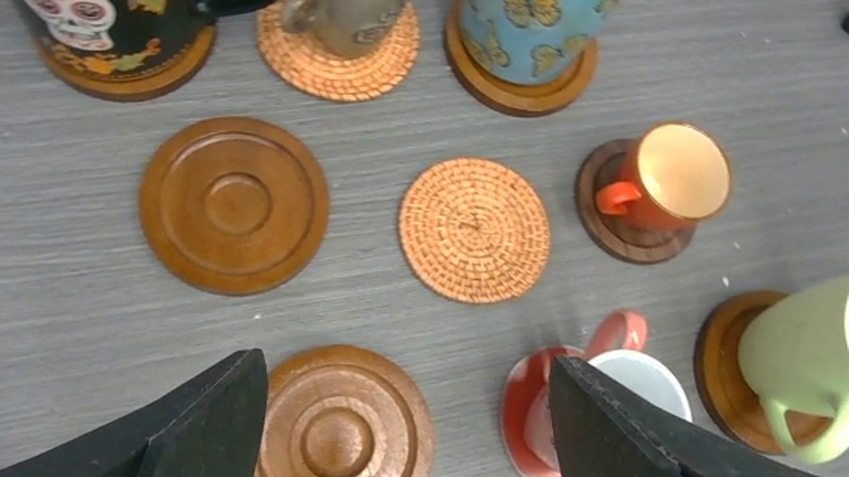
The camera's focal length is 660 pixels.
**Question:** If the photo were cut vertically halfway between the green cup at pixel column 837, row 336 and the brown mug at pixel column 666, row 192, would the brown mug at pixel column 666, row 192 be on the left or right piece?
**Answer:** left

**Question:** If you cropped inward from the left edge of this photo, which would be cut off first, the brown mug at pixel column 666, row 192 or the green cup at pixel column 837, row 336?
**Answer:** the brown mug

